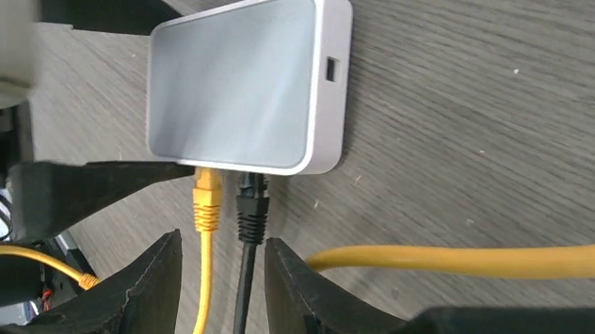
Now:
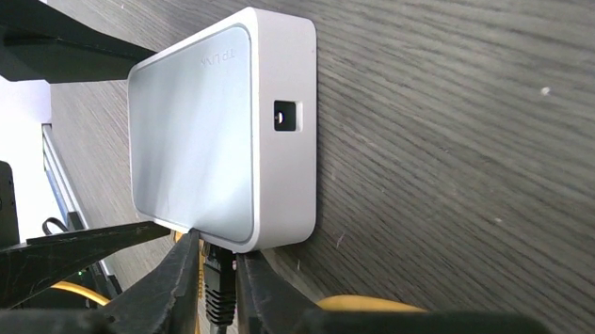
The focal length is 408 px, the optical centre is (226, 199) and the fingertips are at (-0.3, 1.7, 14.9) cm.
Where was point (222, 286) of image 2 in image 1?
[259, 210]
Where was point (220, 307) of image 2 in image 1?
[256, 228]
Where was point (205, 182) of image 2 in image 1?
[254, 121]
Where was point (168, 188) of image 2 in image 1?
[201, 132]
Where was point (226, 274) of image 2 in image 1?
[262, 200]
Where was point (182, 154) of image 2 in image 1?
[226, 100]
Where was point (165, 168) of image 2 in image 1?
[200, 115]
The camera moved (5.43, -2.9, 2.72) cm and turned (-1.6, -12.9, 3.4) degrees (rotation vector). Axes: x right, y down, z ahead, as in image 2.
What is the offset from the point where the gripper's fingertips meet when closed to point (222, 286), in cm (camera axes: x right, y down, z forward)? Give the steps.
Same point in image 1: (259, 210)
Lens distortion: small
Without the rotation = (259, 210) rotated by (1.6, 12.9, -3.4) degrees = (355, 194)
Disparity in x = 355 − 222 = 133 px
Pixels from centre = 355 − 226 = 129 px
Depth = (focal length × move right − pixels from centre × move ahead) ÷ disparity = (408 × 5.43 − 129 × 2.72) ÷ 133 = (2215.44 − 350.88) ÷ 133 = 1864.56 ÷ 133 = 14.0 cm
Right of the camera = (x − centre x) × depth ÷ focal length = (222 − 226) × 14.0 ÷ 408 = -0.1 cm
Down from the camera = (y − centre y) × depth ÷ focal length = (286 − 199) × 14.0 ÷ 408 = 3.0 cm
From the fingertips = (right, down, depth) − fingertips = (-0.1, 3.0, 14.0) − (-0.3, 1.7, 14.9) = (0.2, 1.3, -0.9) cm
Between the fingers? yes
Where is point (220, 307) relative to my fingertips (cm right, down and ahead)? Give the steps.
Same point in image 1: (256, 228)
Lens distortion: small
Without the rotation = (256, 228) rotated by (1.6, 12.9, -3.4) degrees = (353, 213)
Disparity in x = 353 − 220 = 133 px
Pixels from centre = 353 − 226 = 127 px
Depth = (focal length × move right − pixels from centre × move ahead) ÷ disparity = (408 × 5.43 − 127 × 2.72) ÷ 133 = (2215.44 − 345.44) ÷ 133 = 1870 ÷ 133 = 14.1 cm
Right of the camera = (x − centre x) × depth ÷ focal length = (220 − 226) × 14.1 ÷ 408 = -0.2 cm
Down from the camera = (y − centre y) × depth ÷ focal length = (307 − 199) × 14.1 ÷ 408 = 3.7 cm
From the fingertips = (right, down, depth) − fingertips = (-0.2, 3.7, 14.1) − (-0.3, 1.7, 14.9) = (0.1, 2.0, -0.8) cm
Between the fingers? yes
